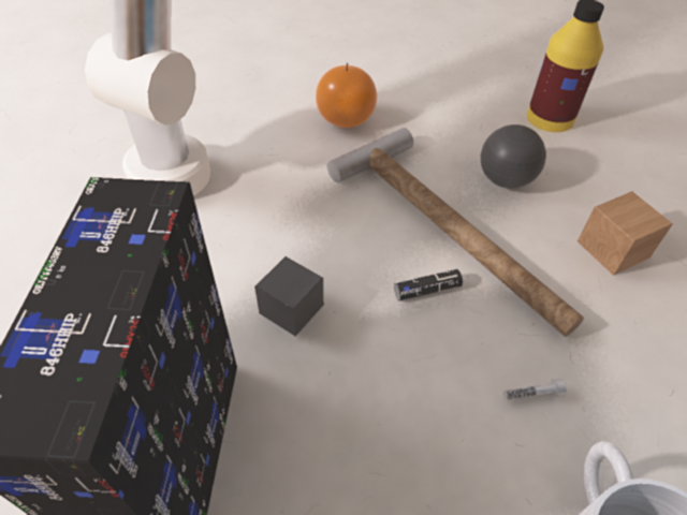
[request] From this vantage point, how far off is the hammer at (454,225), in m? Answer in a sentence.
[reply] The distance from the camera to the hammer at (454,225) is 0.571 m.
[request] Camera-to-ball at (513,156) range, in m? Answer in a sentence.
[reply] From where the picture was taken, the ball at (513,156) is about 0.591 m away.
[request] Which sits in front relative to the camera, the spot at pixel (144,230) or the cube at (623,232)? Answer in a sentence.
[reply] When the spot at pixel (144,230) and the cube at (623,232) are compared by distance to the camera, the closer is the spot at pixel (144,230).
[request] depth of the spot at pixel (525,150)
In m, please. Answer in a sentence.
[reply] The distance from the camera to the spot at pixel (525,150) is 0.589 m.
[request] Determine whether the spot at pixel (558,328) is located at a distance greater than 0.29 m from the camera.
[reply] yes
